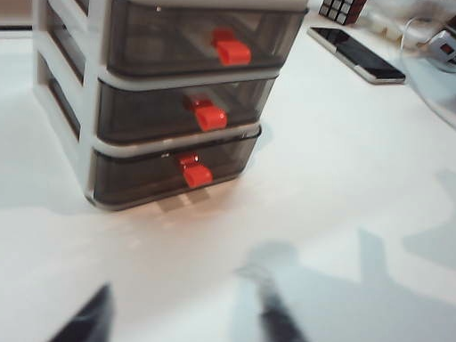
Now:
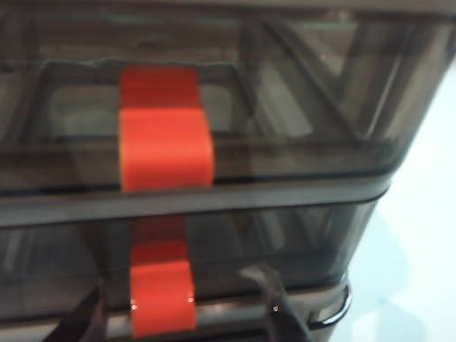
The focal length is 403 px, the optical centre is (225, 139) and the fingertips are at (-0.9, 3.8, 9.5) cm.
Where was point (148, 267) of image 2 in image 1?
[203, 107]
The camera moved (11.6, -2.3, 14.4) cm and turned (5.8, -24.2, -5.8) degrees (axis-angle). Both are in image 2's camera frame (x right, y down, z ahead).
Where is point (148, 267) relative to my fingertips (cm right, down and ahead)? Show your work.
In image 1: (203, 107)
Lens distortion: small
With the camera's turn undone = (203, 107) rotated by (-5.8, 24.2, 5.8) degrees = (381, 155)
Disparity in x = 381 − 148 = 233 px
Pixels from centre = 381 − 225 = 156 px
Depth = (focal length × move right − pixels from centre × move ahead) ÷ disparity = (403 × 11.6 − 156 × 14.4) ÷ 233 = (4674.8 − 2246.4) ÷ 233 = 2428.4 ÷ 233 = 10.4 cm
Right of the camera = (x − centre x) × depth ÷ focal length = (148 − 225) × 10.4 ÷ 403 = -2.0 cm
Down from the camera = (y − centre y) × depth ÷ focal length = (267 − 139) × 10.4 ÷ 403 = 3.3 cm
Offset = (right, down, depth) − fingertips = (-2.0, 3.3, 10.4) − (-0.9, 3.8, 9.5) = (-1.1, -0.5, 0.9) cm
Between the fingers? maybe
